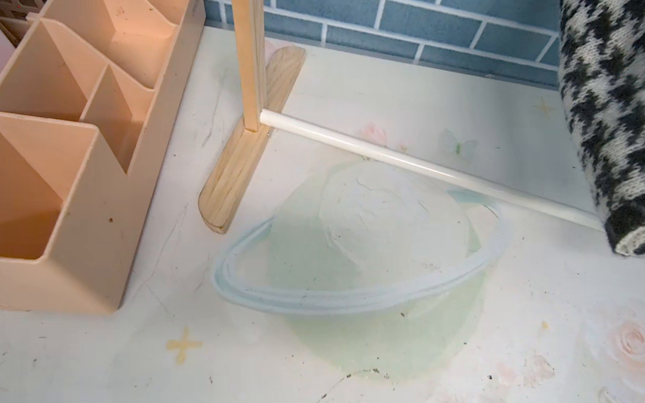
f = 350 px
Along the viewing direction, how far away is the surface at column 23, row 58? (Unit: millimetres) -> Looks like 255 mm.
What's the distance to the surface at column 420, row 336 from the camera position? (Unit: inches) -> Somewhere near 10.7 in.
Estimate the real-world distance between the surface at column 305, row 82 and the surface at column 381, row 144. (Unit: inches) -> Looks like 4.4 in.
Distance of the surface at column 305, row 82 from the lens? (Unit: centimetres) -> I'd estimate 40.5 cm.
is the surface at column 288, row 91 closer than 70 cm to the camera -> Yes
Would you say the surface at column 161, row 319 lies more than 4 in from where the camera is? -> Yes
